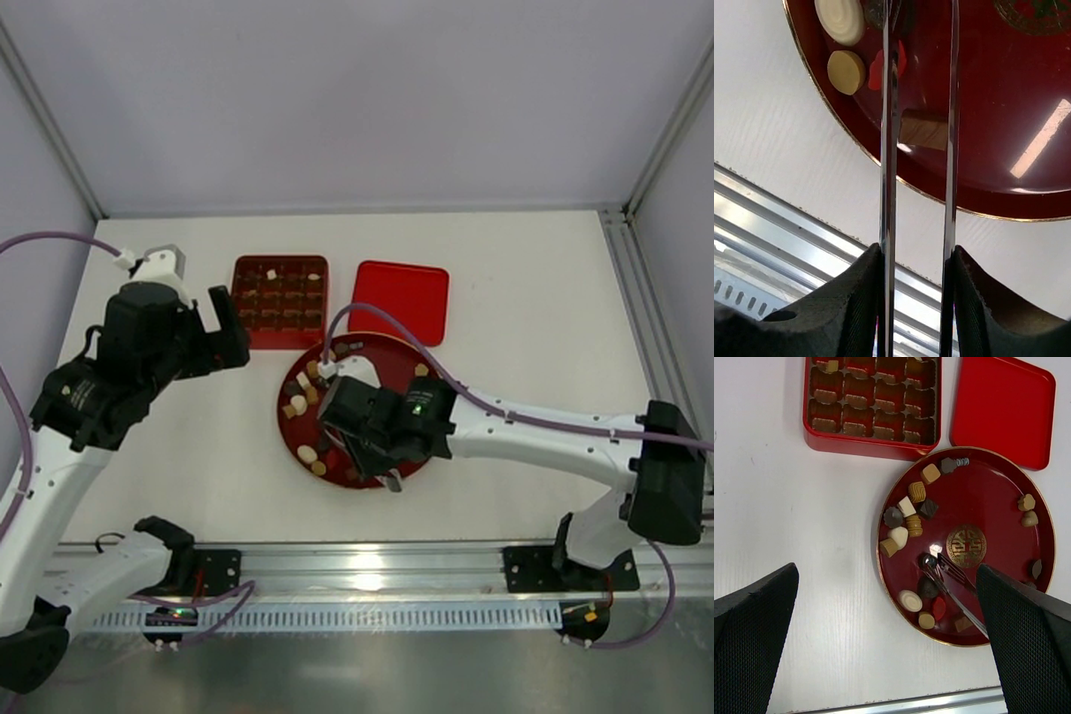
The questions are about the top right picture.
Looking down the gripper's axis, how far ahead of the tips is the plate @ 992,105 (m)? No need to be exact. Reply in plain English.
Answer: The fingertips would come level with the plate @ 992,105 after a forward move of 0.12 metres.
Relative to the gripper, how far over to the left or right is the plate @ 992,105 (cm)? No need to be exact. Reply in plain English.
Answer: The side-to-side move that centers the gripper on the plate @ 992,105 is 5 centimetres right.
